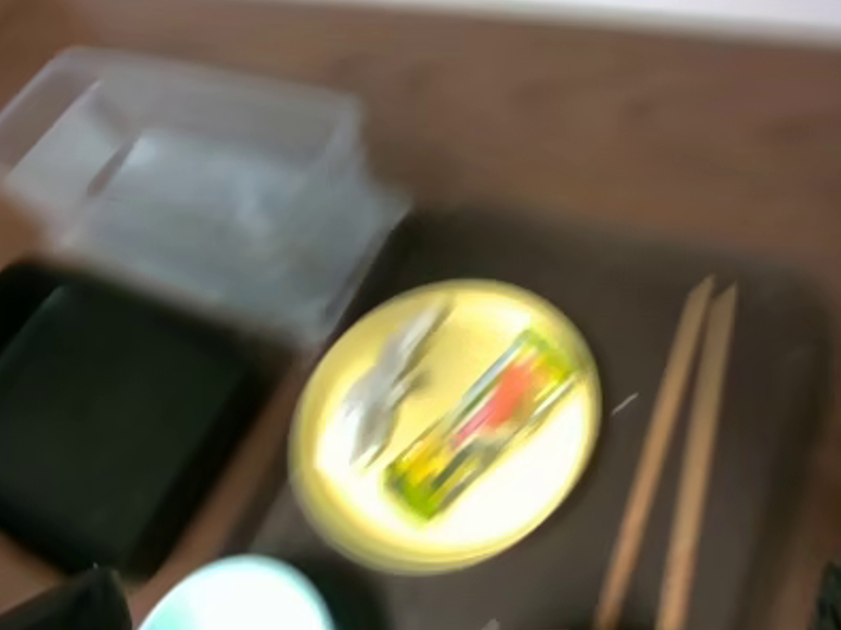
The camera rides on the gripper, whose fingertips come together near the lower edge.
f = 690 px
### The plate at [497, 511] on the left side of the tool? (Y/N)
N

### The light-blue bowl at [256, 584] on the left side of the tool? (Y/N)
Y

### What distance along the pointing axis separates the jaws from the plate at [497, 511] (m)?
0.258 metres

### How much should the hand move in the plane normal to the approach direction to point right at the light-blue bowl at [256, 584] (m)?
left: 0.112 metres, down: 0.194 metres

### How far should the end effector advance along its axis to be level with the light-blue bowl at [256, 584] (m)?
0.226 metres

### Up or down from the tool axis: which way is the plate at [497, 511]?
down

